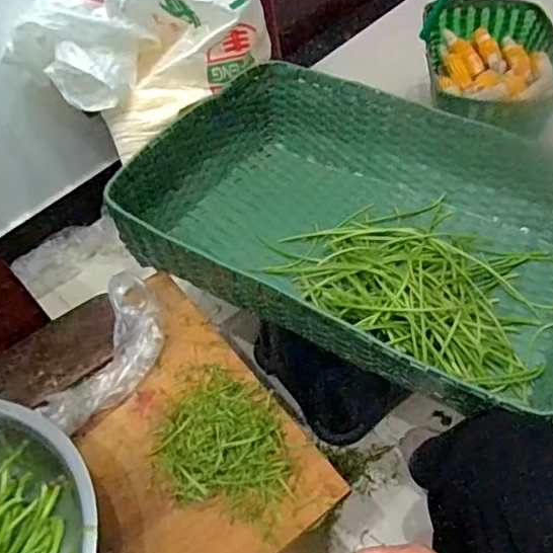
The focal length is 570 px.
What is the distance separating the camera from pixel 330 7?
5.062 feet

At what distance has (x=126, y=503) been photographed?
0.629 m

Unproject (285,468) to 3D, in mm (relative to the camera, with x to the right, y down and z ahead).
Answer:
(11, 213, 622)

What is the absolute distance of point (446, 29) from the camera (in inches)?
48.78

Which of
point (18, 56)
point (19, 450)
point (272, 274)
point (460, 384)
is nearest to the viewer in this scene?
point (460, 384)

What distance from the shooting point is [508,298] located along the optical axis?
78.5cm

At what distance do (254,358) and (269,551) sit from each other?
47.0 centimetres

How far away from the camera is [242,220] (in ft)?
3.024

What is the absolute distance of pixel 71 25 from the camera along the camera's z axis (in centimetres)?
88.0

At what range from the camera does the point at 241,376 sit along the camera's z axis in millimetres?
702

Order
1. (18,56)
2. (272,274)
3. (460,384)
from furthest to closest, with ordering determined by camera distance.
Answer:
(18,56)
(272,274)
(460,384)

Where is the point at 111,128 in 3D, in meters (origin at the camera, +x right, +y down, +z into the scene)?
(-0.261, -0.239, 0.982)

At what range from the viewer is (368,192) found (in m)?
0.956

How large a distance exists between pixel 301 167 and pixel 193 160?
19.4 centimetres

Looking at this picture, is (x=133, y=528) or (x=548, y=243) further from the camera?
(x=548, y=243)

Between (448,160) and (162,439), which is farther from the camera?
(448,160)

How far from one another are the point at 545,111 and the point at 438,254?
0.470 m

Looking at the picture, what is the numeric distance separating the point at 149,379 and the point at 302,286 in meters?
0.238

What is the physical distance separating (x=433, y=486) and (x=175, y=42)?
80.5cm

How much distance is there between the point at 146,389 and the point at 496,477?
423mm

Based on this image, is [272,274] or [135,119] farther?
[135,119]

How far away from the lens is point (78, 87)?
3.067ft

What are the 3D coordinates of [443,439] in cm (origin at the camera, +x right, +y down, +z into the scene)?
(16.1, 15.7, 52.4)
